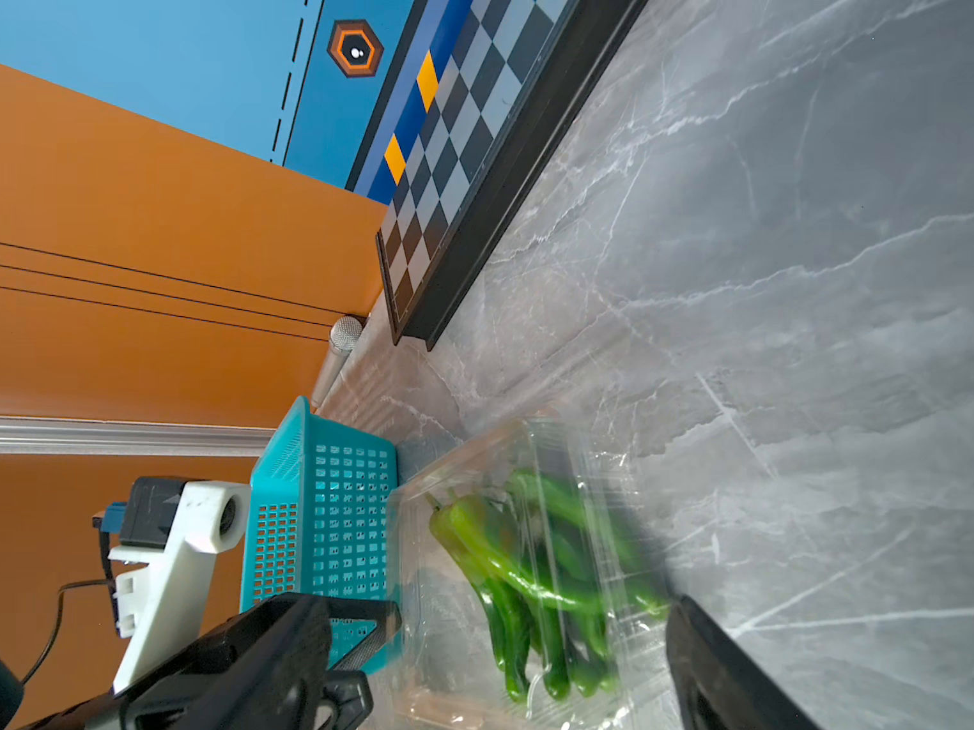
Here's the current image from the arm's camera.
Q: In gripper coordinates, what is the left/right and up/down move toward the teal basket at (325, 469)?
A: Left 16.1 centimetres and down 16.7 centimetres.
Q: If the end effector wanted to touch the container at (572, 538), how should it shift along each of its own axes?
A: Right 4.0 centimetres, down 8.4 centimetres and forward 10.4 centimetres.
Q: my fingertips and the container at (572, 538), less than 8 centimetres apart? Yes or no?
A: No.
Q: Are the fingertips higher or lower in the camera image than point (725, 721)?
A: Higher.
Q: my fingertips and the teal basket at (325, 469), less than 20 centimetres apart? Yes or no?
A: No.
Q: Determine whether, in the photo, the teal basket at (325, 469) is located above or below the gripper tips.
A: Above.
